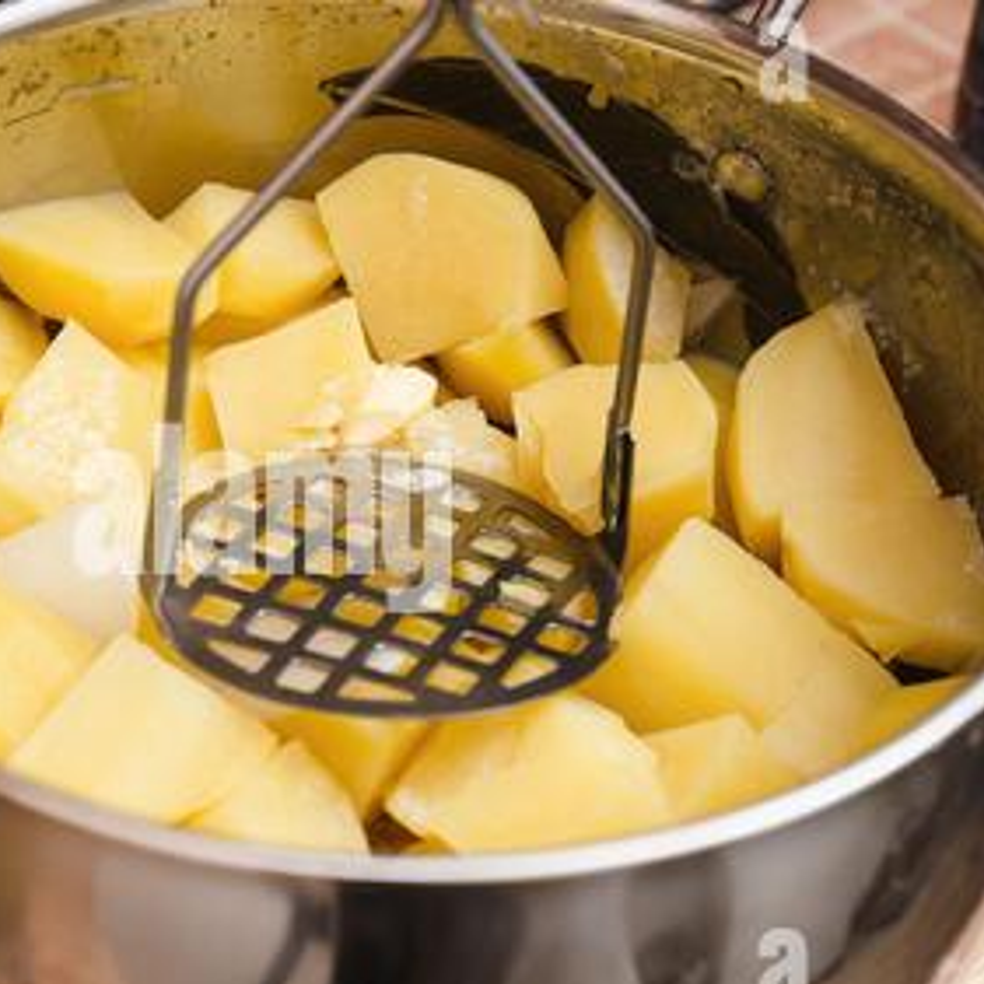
* **measured distance the black plastic masher grid seen at (327,600) to the boiled potato chunk seen at (733,653):** 7.6 centimeters.
* **the boiled potato chunk seen at (733,653) camera distance:** 59.3 centimeters.
* **pixel (141,877) vs the black plastic masher grid seen at (327,600) farther:** The black plastic masher grid seen at (327,600).
* **pixel (768,516) distance to camera:** 63.0 centimeters.
* **range pixel (141,877) to pixel (768,516):** 19.0 centimeters.
* **pixel (477,141) range from camera:** 68.4 centimeters.
* **pixel (449,61) observed depth:** 66.7 centimeters.
